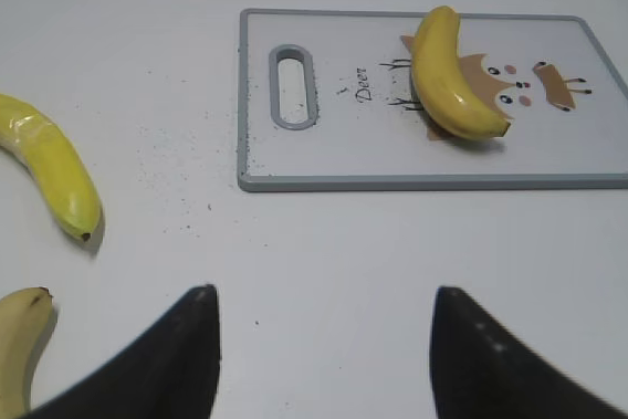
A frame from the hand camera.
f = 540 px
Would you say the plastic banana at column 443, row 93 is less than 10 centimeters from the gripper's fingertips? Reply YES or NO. NO
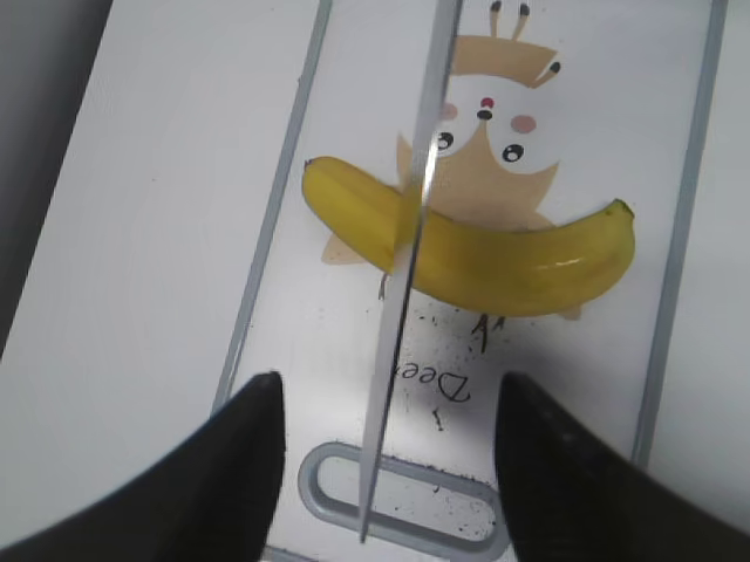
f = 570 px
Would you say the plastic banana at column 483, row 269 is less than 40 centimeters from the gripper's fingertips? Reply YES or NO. YES
